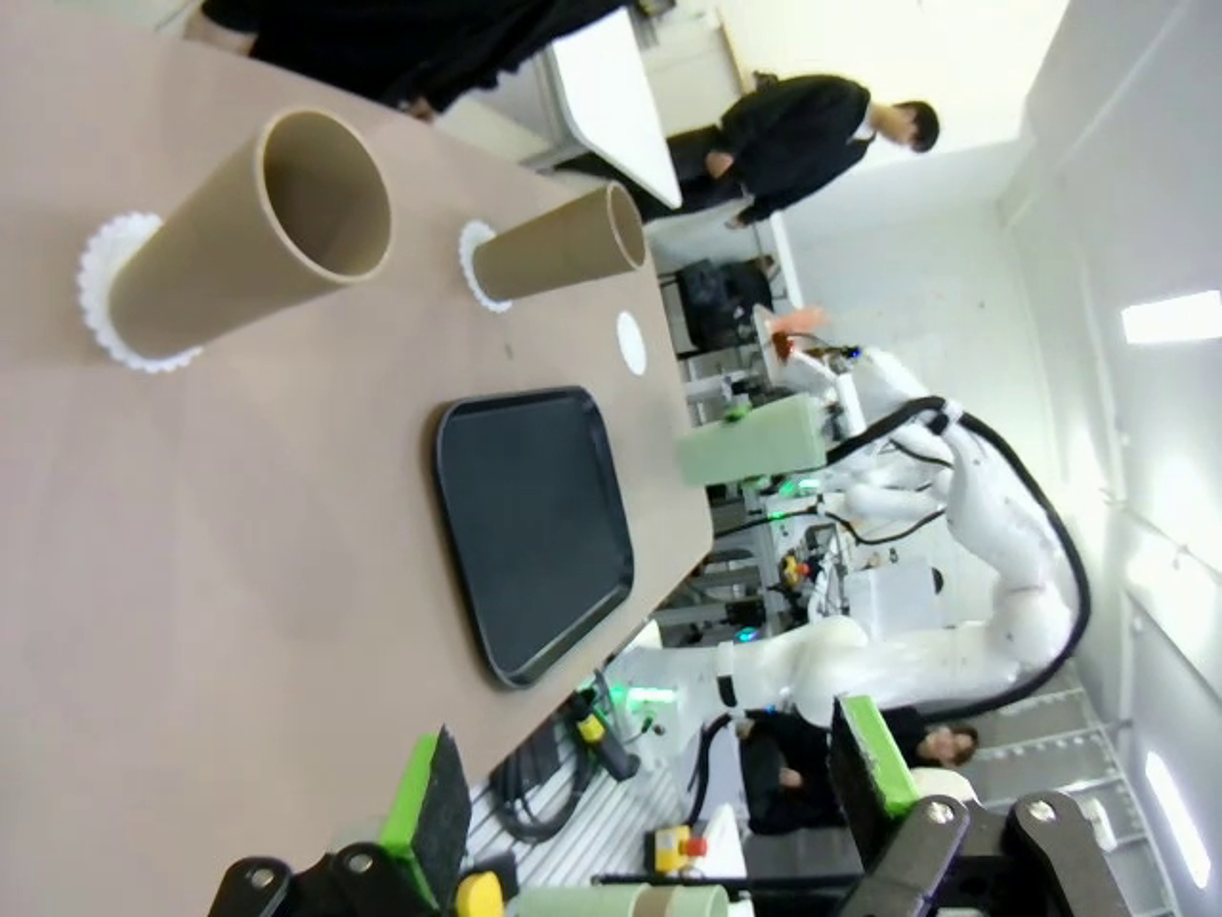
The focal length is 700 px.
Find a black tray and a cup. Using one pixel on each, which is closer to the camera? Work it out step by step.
Black tray: at (527, 488), depth ≈ 68.5 cm
Cup: at (287, 253), depth ≈ 24.8 cm
Comparison: 24.8 < 68.5
Answer: cup
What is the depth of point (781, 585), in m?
2.469
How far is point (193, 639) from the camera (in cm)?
32.9
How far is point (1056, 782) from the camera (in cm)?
323.6
